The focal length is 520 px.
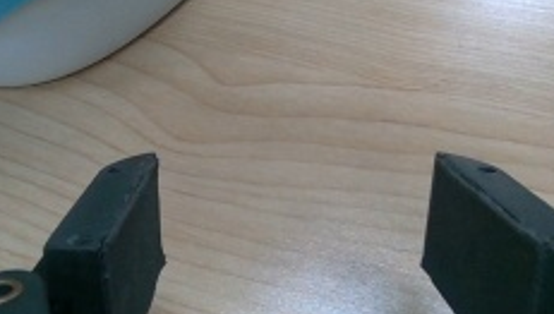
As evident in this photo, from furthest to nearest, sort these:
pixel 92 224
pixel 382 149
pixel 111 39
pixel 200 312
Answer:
pixel 111 39, pixel 382 149, pixel 200 312, pixel 92 224

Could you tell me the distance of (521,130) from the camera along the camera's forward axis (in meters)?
0.151

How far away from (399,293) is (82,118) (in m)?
0.107

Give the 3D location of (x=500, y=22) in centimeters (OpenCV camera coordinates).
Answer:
(7.3, -4.4, 17.6)

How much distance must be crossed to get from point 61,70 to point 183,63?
0.130ft

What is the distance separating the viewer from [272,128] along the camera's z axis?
0.156 metres

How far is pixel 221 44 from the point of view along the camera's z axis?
0.178 meters

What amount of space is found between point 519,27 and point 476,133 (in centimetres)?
4.8

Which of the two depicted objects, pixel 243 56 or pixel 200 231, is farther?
pixel 243 56

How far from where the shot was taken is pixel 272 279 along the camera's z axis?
0.128 m

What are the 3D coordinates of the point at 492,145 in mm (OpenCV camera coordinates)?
(60, -3, 148)

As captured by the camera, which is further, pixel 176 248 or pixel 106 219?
pixel 176 248

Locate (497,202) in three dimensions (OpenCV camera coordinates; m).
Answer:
(0.033, 0.007, 0.080)

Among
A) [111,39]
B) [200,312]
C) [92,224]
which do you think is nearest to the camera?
[92,224]

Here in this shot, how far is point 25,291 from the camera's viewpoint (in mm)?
64

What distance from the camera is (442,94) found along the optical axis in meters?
0.160

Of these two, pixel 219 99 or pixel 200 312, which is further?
pixel 219 99

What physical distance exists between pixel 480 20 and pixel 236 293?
12.2 centimetres

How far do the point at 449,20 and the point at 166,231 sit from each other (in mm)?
117

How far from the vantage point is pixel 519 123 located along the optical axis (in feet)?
0.500

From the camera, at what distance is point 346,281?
12.7cm

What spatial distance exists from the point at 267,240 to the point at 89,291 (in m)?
0.071

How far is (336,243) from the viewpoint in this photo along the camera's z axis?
0.435ft
